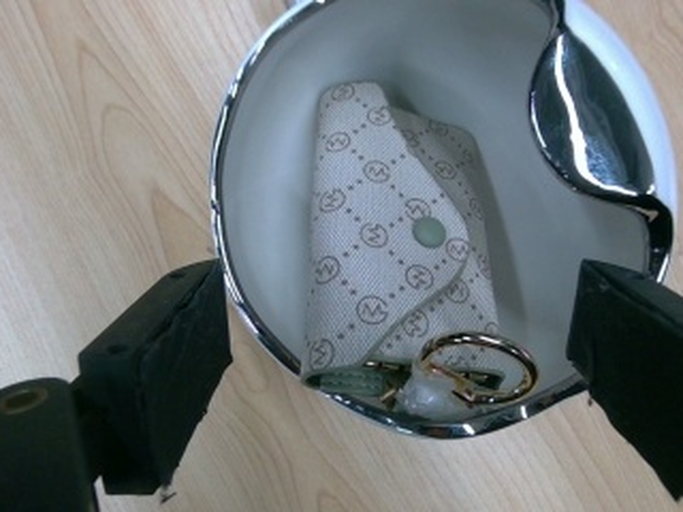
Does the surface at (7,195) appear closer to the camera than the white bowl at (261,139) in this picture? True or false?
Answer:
False.
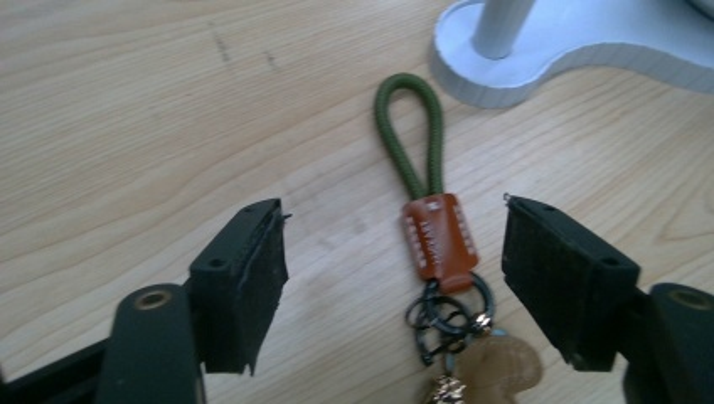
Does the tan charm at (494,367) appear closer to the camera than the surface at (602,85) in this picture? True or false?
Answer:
True.
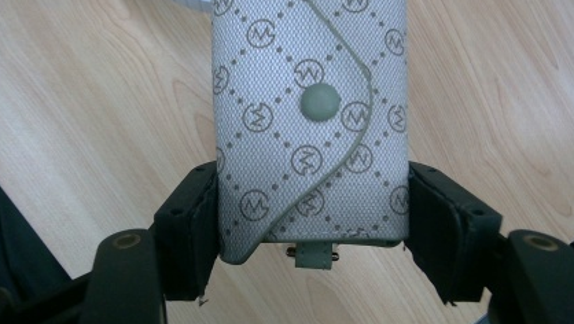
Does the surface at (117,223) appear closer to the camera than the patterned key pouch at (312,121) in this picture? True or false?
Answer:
False.
